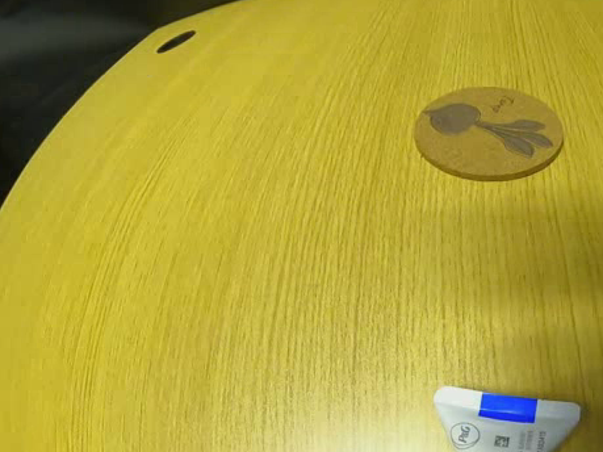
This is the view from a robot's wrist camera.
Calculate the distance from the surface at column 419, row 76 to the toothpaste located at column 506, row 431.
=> 0.239m.
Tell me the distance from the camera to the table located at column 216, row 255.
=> 0.218m.
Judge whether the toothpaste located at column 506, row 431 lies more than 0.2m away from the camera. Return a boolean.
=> False
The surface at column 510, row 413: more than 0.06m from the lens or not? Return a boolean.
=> True
